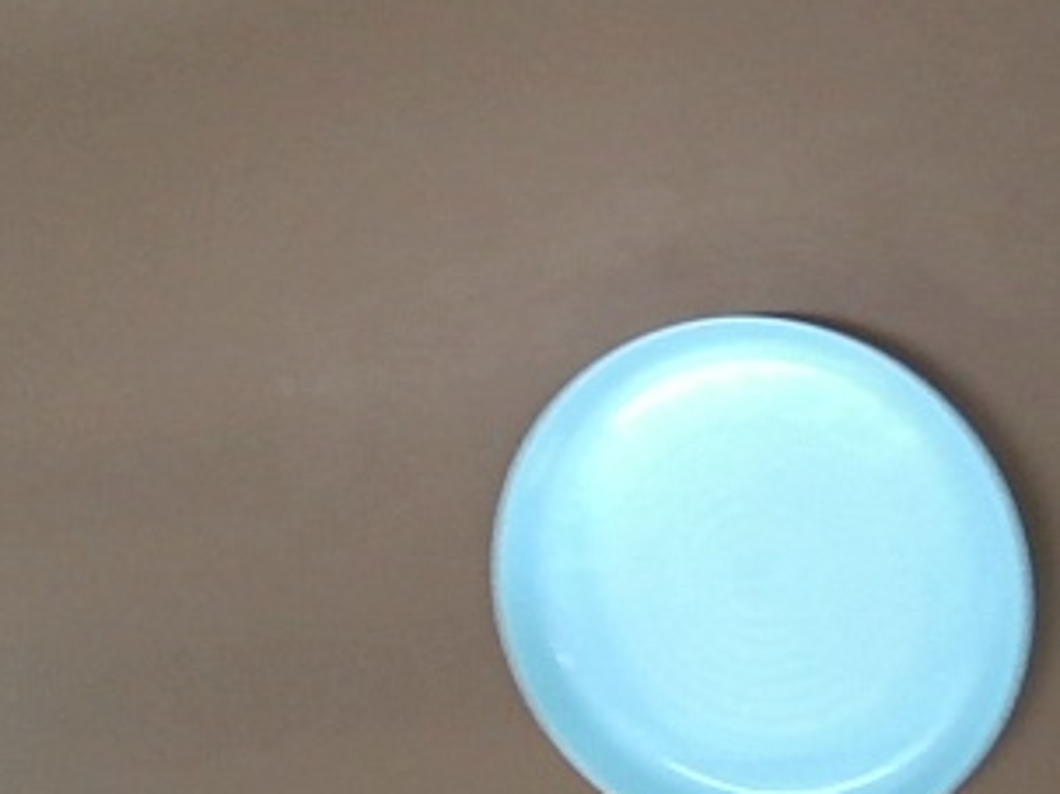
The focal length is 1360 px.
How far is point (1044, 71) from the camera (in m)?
0.422
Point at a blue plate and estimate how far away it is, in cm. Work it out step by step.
Position in the image: (767, 599)
Edge pixels: (495, 585), (1030, 585)
Size in pixels = 1030 - 495 = 535 px
Actual size ≈ 18.4 cm
Distance from the camera = focal length * actual size / size in pixels = 1360 * 18.4 / 535 = 46.8 cm
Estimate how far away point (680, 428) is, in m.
0.467
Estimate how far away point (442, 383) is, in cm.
50.4
